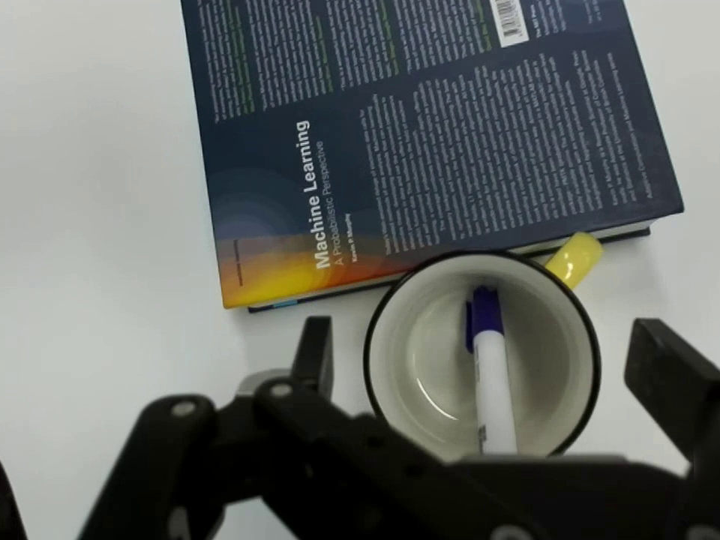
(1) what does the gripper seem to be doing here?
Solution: handling a marker and mug
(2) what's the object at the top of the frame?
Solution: a book
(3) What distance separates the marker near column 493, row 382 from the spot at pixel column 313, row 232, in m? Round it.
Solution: about 0.12 meters
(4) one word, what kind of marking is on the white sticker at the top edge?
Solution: barcode
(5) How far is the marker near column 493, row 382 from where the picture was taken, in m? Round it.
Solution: about 0.24 meters
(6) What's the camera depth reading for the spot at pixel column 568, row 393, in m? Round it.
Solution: about 0.23 meters
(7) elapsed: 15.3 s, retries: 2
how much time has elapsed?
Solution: 15.3 s
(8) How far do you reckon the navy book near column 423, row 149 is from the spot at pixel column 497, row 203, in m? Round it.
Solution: about 0.05 meters
